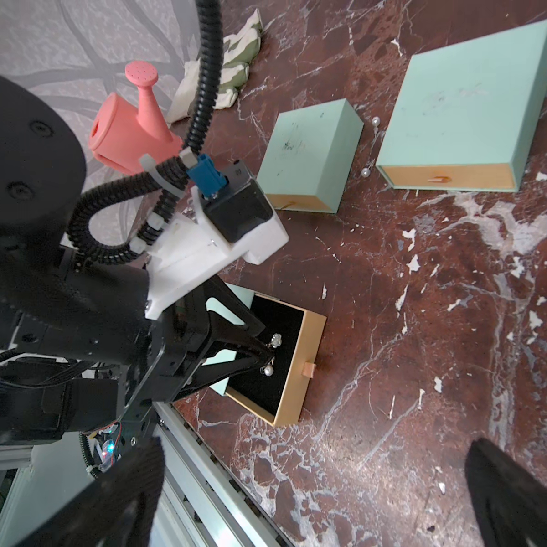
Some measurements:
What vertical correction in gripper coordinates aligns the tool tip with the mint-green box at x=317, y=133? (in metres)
0.069 metres up

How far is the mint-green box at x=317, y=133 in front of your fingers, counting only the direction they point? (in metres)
0.253 metres

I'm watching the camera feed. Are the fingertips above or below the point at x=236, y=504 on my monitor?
above

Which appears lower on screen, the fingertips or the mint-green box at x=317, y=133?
the fingertips

